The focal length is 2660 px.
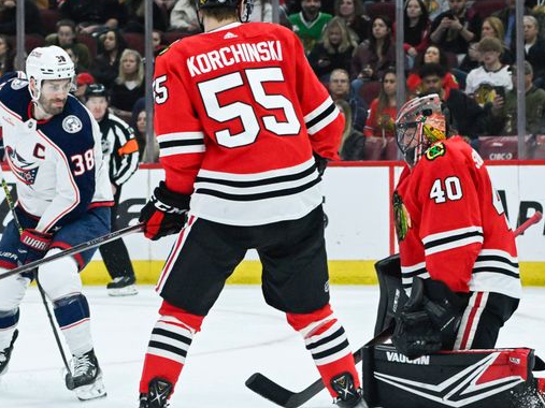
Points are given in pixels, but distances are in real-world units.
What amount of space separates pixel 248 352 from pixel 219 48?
4504 mm

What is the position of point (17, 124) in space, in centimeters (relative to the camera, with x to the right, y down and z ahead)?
(-87, -27, 909)

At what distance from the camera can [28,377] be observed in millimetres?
9862

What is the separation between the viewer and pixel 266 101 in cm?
665

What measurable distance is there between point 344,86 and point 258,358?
6.36m

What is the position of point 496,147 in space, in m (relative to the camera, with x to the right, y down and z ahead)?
(1.37, -0.35, 16.34)

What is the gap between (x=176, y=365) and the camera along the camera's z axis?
266 inches

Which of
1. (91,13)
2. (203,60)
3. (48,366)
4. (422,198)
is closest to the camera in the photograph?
(203,60)

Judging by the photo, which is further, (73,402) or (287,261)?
(73,402)

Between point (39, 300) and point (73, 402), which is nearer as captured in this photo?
point (73, 402)

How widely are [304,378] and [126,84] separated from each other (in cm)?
802

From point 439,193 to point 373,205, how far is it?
356 inches

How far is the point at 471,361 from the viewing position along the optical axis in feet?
25.6

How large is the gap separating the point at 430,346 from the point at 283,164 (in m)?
1.39

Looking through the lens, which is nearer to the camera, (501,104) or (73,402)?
(73,402)

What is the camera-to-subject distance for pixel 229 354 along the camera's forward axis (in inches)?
428

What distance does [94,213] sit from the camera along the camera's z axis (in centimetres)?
932

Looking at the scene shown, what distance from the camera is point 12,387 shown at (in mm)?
9448

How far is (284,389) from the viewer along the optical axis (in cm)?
839

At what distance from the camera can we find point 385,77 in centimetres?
1679

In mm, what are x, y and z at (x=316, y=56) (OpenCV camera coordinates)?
(285, -955, 17208)

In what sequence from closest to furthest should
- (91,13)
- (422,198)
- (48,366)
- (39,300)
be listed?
(422,198) < (48,366) < (39,300) < (91,13)

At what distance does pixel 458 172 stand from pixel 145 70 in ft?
31.9
